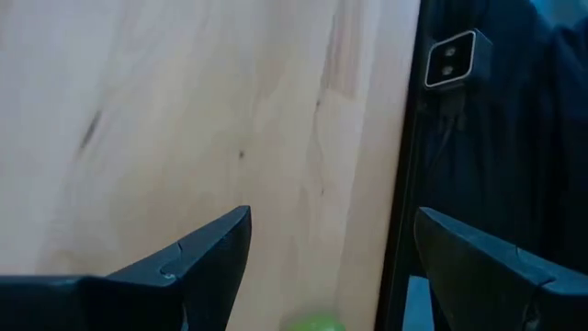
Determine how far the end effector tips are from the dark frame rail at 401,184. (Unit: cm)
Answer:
18.9
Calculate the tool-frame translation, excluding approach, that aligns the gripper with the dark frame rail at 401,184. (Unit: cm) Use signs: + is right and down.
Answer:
(8.7, 5.3)
